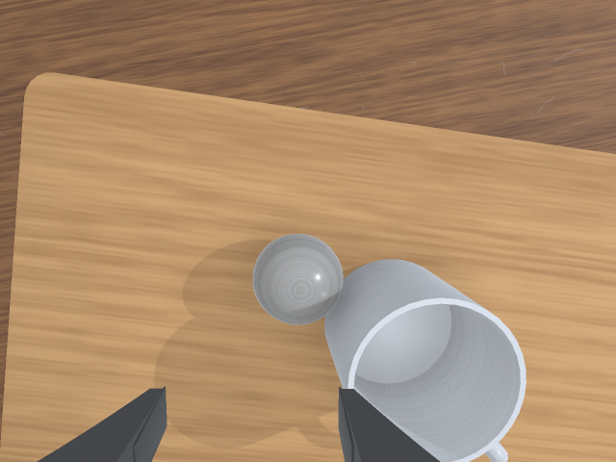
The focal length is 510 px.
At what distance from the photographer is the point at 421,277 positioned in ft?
0.978

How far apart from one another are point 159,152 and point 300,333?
6.13 inches

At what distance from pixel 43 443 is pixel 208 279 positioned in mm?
166

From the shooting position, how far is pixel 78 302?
1.107 feet

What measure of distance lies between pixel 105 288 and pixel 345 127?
0.194m

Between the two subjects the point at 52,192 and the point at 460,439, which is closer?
the point at 460,439

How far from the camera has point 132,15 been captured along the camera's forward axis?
1.037 ft

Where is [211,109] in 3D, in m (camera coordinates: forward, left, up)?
(0.328, 0.063, 0.079)

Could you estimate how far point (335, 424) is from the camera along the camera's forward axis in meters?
0.365

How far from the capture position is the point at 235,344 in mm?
351

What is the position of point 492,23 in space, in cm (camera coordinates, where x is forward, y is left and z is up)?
(33.7, -11.9, 13.5)

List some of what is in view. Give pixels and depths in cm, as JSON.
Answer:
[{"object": "ball", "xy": [297, 279], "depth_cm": 29.1}, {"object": "mug", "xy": [427, 359], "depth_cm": 36.0}]

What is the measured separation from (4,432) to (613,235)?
446mm

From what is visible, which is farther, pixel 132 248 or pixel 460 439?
pixel 132 248

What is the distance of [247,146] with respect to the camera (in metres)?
0.333

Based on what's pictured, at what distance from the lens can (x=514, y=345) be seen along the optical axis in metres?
0.260

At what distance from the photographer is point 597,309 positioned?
370mm
